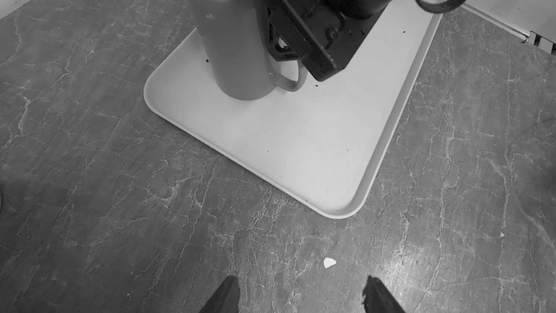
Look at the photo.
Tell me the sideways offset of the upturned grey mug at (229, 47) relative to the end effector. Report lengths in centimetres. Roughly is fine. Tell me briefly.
Roughly 6 centimeters to the left.

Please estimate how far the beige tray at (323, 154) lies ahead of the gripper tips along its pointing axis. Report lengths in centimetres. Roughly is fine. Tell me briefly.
17 centimeters ahead.

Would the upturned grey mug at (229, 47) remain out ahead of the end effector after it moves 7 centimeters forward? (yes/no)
Yes.

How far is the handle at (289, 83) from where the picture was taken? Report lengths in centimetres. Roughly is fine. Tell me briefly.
Depth: 27 centimeters.

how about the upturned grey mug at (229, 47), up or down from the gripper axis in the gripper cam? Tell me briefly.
Up, toward the upturned grey mug at (229, 47).

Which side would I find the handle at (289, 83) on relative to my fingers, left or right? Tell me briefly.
Going by the photo, left.

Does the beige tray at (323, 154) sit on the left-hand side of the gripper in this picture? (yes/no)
No.

